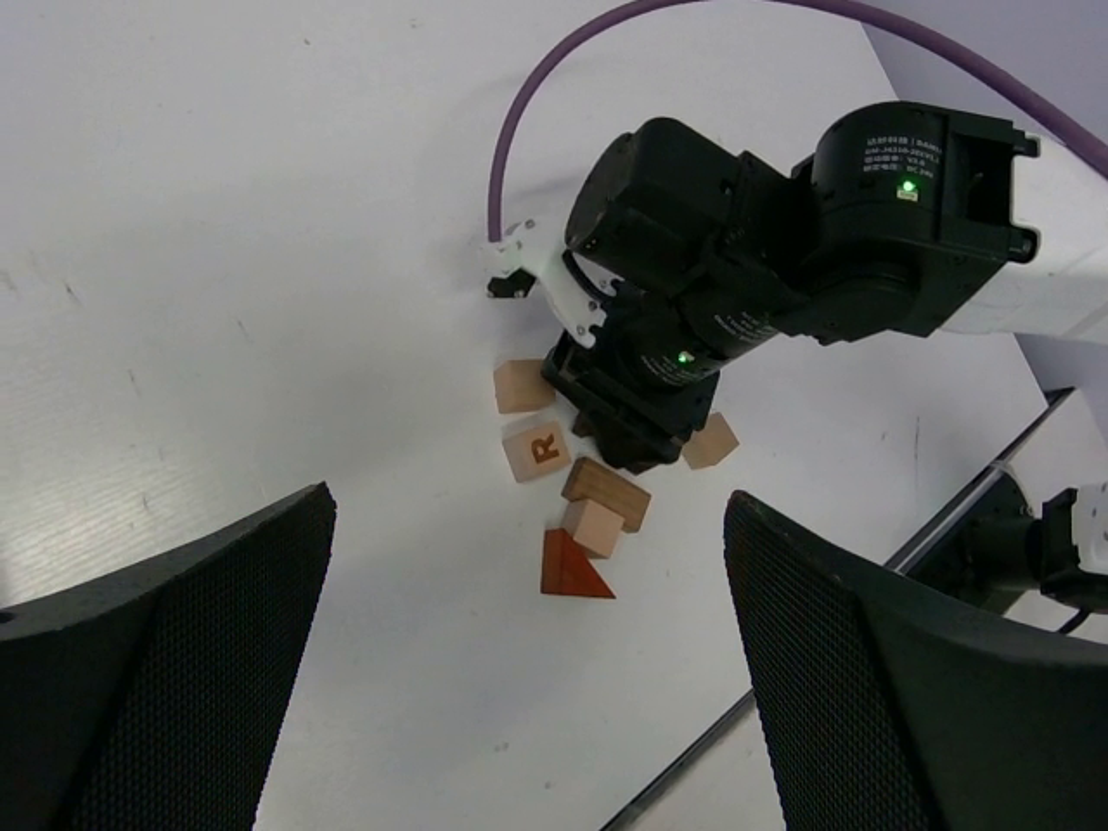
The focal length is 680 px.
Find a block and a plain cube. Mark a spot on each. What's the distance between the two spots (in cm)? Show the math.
Block: pixel (591, 480), depth ≈ 46.3 cm
Plain cube: pixel (594, 527), depth ≈ 44.1 cm
Difference in the image plane ≈ 2.9 cm
Depth difference = 46.3 - 44.1 = 2.2 cm
Straight-line distance = √(difference in the image plane² + depth difference²) = √(2.9² + 2.2²) = 3.6 cm
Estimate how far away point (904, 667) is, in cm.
7.1
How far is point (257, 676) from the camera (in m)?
0.113
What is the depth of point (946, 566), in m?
0.607
